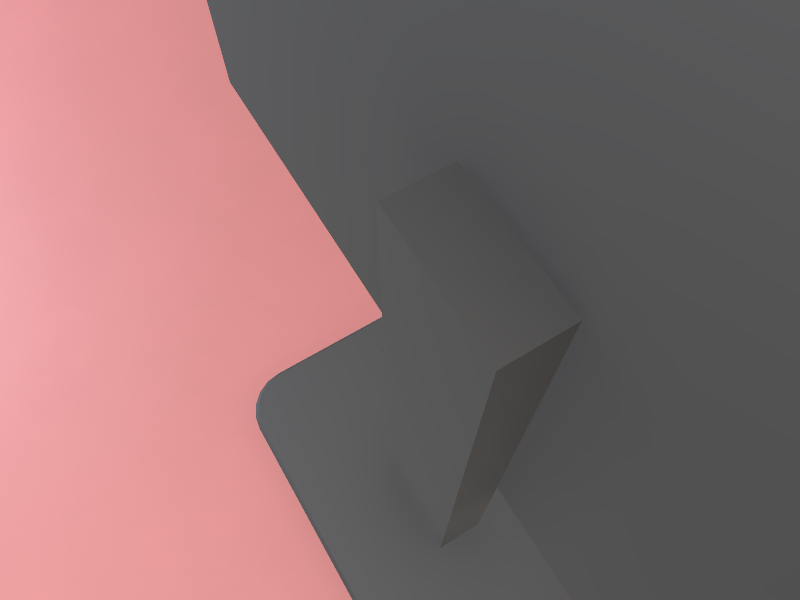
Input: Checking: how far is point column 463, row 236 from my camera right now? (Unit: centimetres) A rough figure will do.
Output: 20 cm
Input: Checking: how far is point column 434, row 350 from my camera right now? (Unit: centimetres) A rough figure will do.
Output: 22 cm
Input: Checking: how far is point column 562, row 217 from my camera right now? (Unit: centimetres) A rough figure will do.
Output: 17 cm
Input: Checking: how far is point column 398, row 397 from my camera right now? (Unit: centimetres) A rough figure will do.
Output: 31 cm
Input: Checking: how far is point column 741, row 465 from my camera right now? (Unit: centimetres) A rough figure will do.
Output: 16 cm
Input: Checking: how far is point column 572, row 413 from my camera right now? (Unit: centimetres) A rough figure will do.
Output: 22 cm
